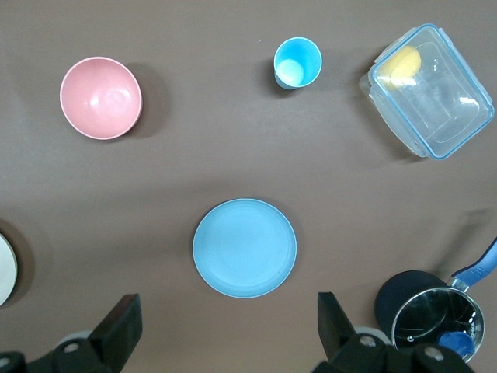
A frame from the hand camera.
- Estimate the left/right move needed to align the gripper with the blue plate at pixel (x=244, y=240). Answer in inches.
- Probably 0.1 inches to the right.
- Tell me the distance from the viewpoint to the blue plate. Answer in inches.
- The blue plate sits about 23.5 inches away.
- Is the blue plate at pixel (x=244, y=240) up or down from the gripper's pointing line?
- It's down.
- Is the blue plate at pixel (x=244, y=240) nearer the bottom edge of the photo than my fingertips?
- No.
